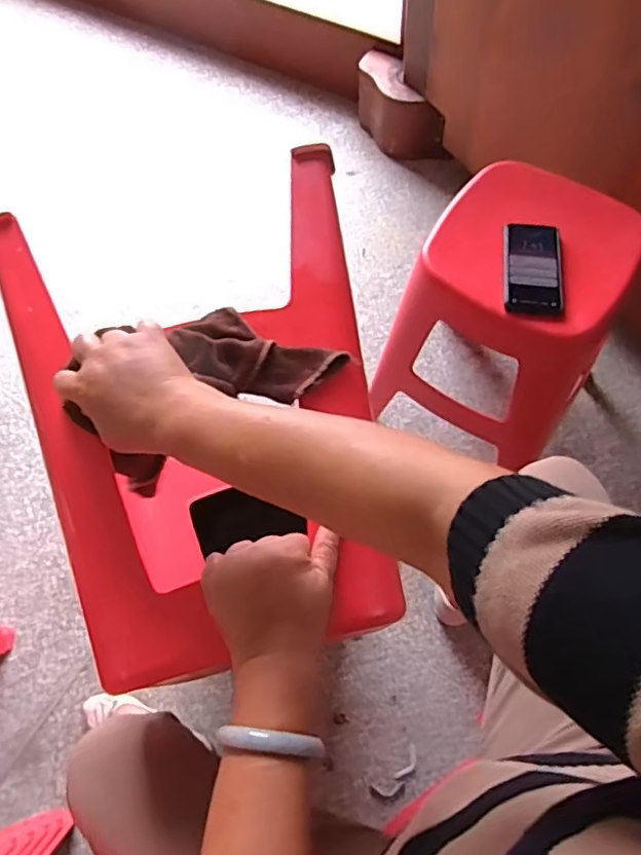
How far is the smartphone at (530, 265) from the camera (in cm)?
84.9
